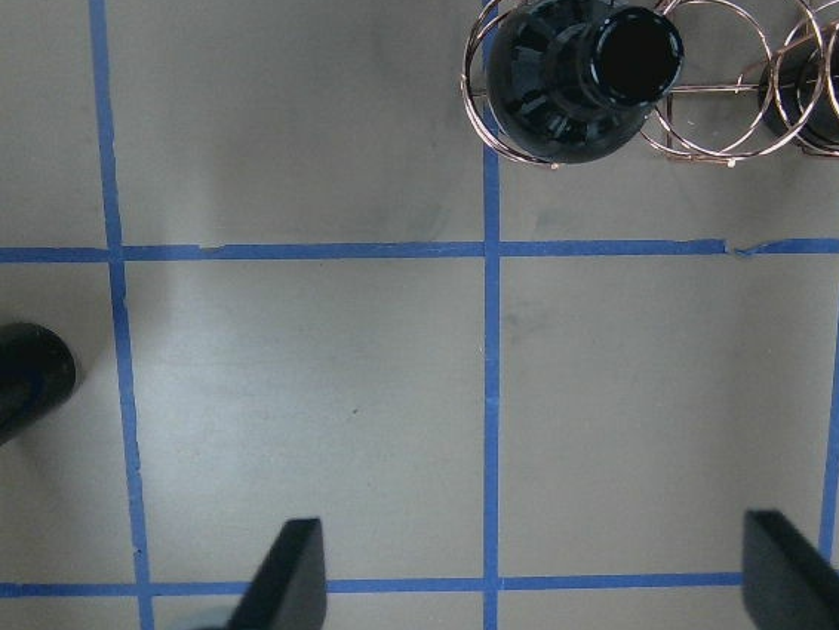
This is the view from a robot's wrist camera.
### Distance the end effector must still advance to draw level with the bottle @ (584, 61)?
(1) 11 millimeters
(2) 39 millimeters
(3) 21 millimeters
2

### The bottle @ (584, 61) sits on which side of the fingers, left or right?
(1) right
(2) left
1

